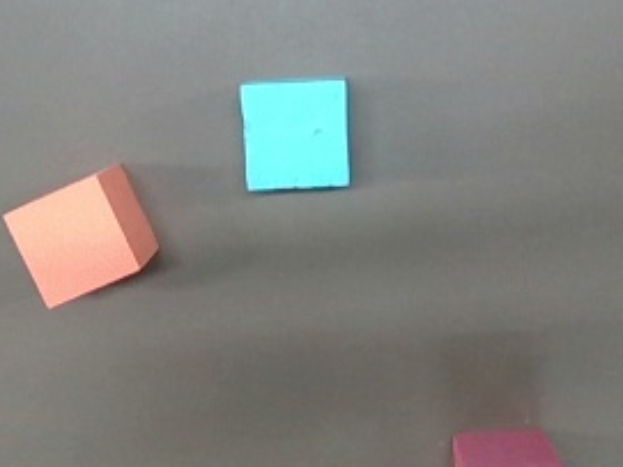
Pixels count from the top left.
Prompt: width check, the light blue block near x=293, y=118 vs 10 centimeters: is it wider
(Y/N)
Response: N

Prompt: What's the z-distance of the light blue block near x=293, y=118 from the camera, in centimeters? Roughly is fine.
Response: Around 49 centimeters.

